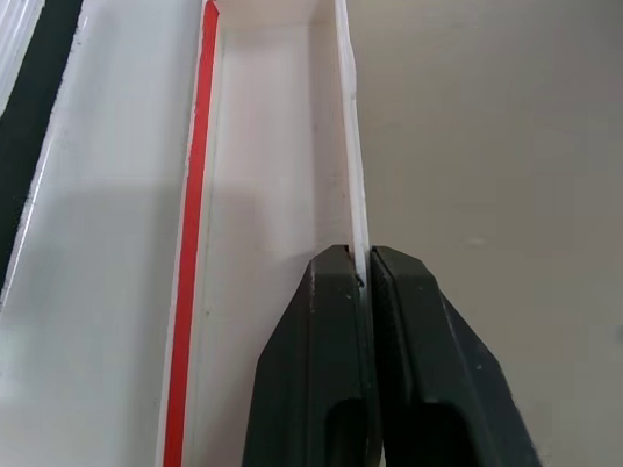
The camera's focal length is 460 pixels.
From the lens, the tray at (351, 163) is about 4.0 inches away.
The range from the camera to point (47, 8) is 5.0 inches.
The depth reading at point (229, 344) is 3.8 inches.
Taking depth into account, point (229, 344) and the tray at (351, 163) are 1.8 inches apart.
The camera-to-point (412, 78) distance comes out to 4.8 inches.
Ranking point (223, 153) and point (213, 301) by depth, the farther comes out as point (223, 153).
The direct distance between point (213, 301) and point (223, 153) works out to 1.6 inches.
